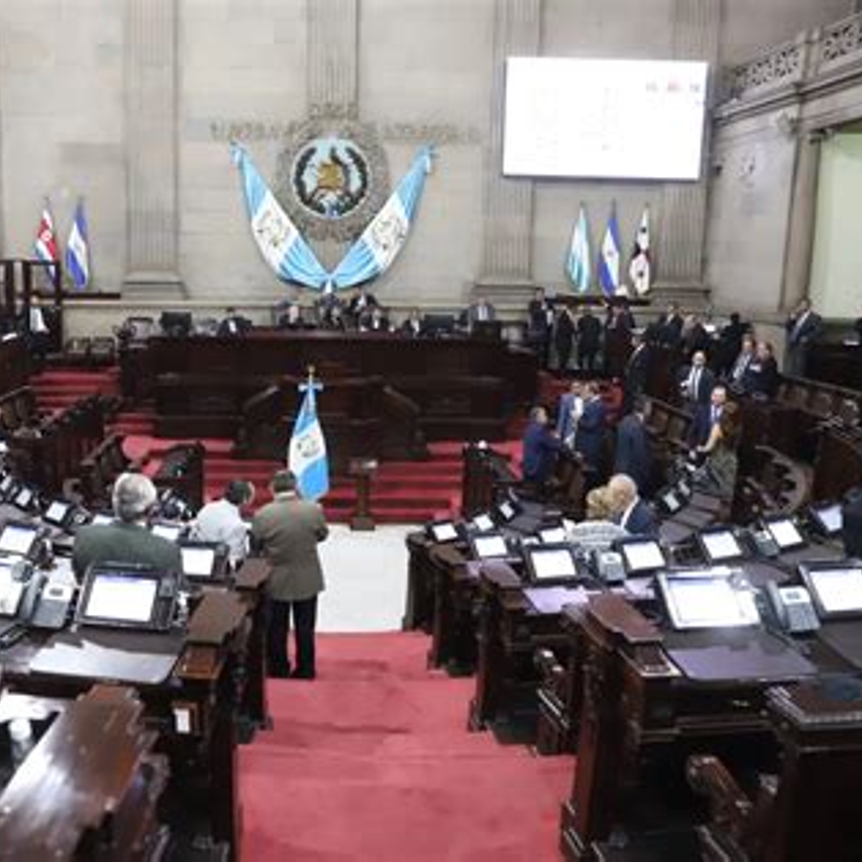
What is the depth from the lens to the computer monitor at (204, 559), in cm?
473.0
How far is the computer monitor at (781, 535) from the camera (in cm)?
528.1
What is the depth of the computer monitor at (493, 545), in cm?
602.3
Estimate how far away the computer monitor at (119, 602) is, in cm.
356.8
